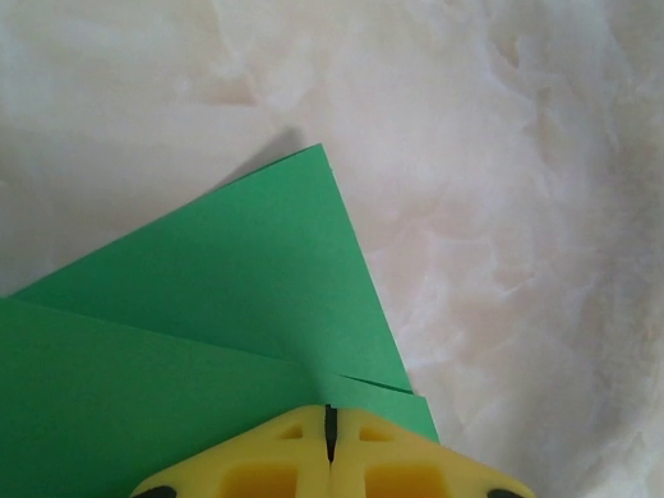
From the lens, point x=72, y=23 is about 0.068 meters away.
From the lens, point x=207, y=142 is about 0.081 meters away.
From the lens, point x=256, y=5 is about 0.086 meters away.
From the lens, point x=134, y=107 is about 0.074 meters away.
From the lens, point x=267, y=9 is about 0.088 meters away.
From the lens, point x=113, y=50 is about 0.072 meters away.
